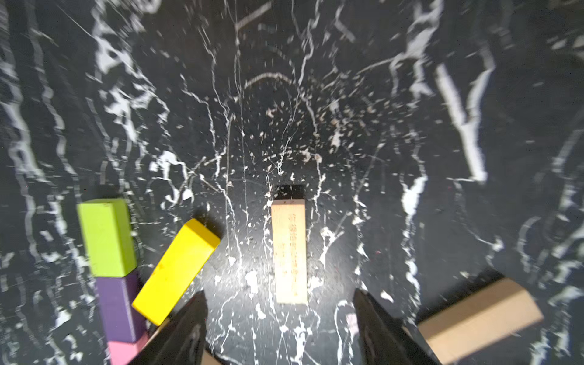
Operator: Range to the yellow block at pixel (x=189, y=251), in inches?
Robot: 6.1in
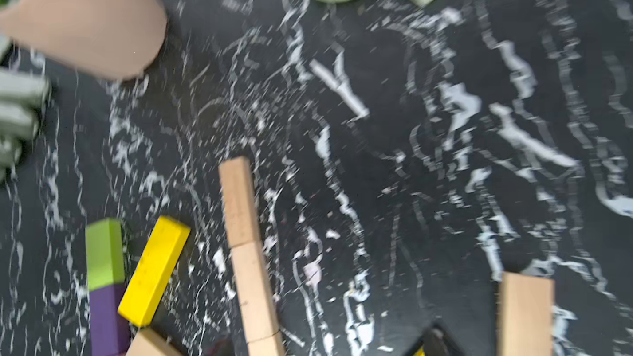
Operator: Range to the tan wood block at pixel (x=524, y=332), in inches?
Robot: 8.1in
